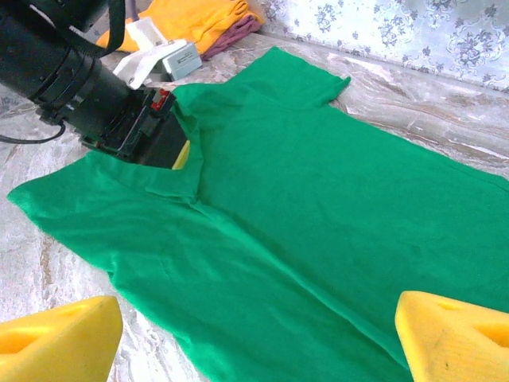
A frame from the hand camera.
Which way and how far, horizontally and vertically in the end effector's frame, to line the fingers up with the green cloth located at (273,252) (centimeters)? 1.7 centimeters to the right; 11.0 centimeters down
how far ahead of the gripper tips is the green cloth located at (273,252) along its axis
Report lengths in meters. 0.177 meters
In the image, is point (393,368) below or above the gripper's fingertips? below
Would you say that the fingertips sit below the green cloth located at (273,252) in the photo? yes
